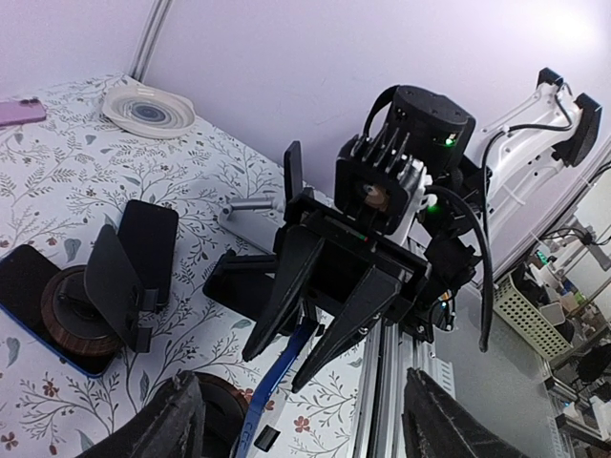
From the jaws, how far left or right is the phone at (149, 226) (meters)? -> left by 0.182 meters
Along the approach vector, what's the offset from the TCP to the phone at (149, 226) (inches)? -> 10.1 inches
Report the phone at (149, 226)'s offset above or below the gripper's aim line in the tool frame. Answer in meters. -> down by 0.068 meters
